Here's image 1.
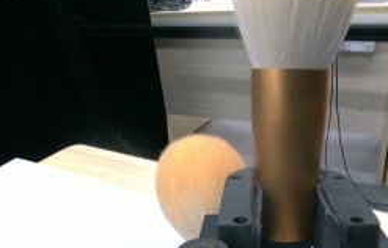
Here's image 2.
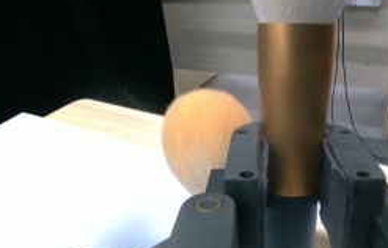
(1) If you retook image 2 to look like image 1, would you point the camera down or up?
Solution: Up.
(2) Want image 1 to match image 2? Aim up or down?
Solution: Down.
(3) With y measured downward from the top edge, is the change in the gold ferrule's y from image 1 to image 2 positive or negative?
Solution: Negative.
